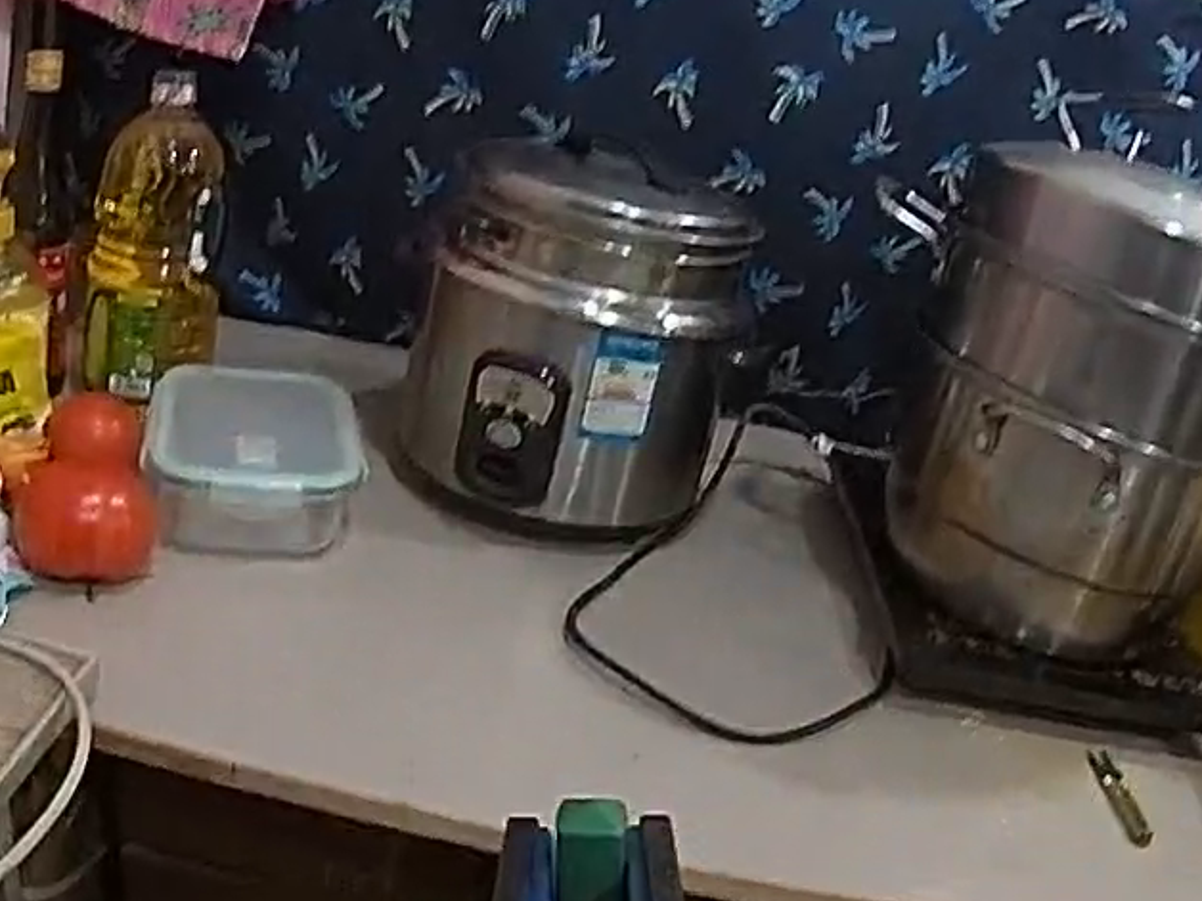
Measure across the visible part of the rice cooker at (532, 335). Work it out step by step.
Actual size ~ 22.5 cm
Edge pixels: (425, 309), (728, 384)
Apparent size = sqrt((728 - 425)**2 + (384 - 309)**2) = 312 px
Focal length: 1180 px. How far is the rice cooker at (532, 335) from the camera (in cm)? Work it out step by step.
Depth = focal length * actual size / apparent size = 1180 * 22.5 / 312 = 85.1 cm
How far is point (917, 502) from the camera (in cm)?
80.9
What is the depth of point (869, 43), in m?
0.937
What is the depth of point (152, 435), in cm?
74.0
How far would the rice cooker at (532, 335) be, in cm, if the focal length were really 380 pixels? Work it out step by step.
Depth = focal length * actual size / apparent size = 380 * 22.5 / 312 = 27.4 cm
